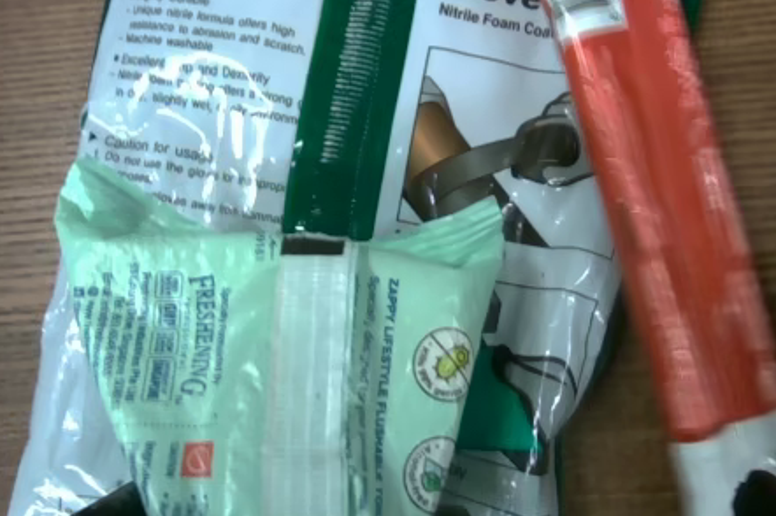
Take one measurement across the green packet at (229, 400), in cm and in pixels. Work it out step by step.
Real span ≈ 6.2 cm
Endpoints: (98, 386), (459, 425)
Span in the image = sqrt((459 - 98)^2 + (425 - 386)^2) = 363 px
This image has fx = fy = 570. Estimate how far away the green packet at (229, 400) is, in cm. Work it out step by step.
Depth = focal length * real span / span in the image = 570 * 6.2 / 363 = 9.7 cm
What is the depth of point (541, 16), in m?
0.134
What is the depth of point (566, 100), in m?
0.132
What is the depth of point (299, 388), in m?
0.096
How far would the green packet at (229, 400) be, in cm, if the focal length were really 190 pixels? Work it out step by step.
Depth = focal length * real span / span in the image = 190 * 6.2 / 363 = 3.2 cm
